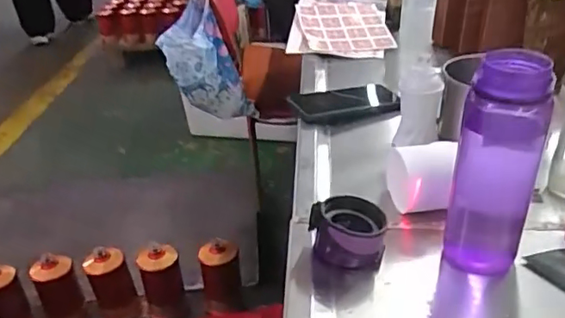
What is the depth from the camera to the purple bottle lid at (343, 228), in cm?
55.3
